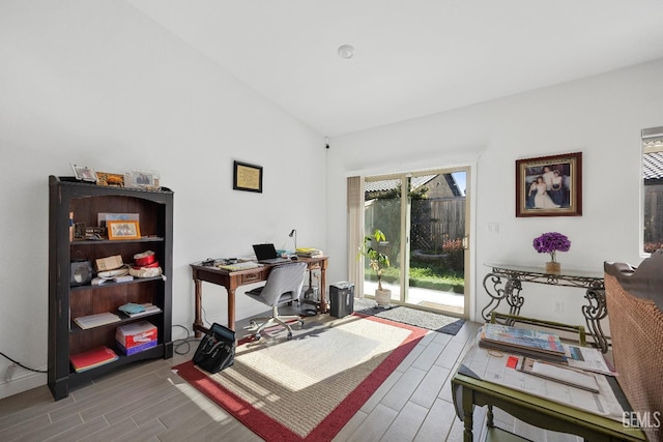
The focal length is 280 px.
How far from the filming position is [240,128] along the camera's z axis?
138 inches

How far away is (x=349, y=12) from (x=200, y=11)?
1.40 metres

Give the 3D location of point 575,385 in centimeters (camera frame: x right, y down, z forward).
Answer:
(91, 61, 102)

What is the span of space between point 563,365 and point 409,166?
3.13m

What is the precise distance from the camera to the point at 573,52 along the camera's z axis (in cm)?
255

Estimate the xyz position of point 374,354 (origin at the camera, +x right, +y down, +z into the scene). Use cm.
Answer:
(41, 128, 265)

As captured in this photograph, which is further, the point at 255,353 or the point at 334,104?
the point at 334,104

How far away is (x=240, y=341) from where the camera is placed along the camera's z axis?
2.89 m

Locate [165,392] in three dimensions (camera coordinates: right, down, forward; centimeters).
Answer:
(-123, 127, 204)

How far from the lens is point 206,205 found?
316cm

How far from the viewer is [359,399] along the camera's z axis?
1984mm

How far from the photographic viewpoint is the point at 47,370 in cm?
215

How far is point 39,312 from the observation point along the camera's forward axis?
2.12 m

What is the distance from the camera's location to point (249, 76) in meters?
3.42

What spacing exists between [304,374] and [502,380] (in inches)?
65.2

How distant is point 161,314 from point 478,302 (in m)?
3.55

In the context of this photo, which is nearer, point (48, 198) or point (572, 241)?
point (48, 198)

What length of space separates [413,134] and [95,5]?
3.64 m

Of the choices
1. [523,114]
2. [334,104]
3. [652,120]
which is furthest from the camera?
[334,104]

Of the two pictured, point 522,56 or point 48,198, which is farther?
point 522,56

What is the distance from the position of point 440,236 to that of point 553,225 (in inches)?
48.8

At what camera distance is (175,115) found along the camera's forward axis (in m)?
2.90

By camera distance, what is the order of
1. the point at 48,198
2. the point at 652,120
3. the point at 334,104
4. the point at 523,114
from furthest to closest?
the point at 334,104, the point at 523,114, the point at 652,120, the point at 48,198
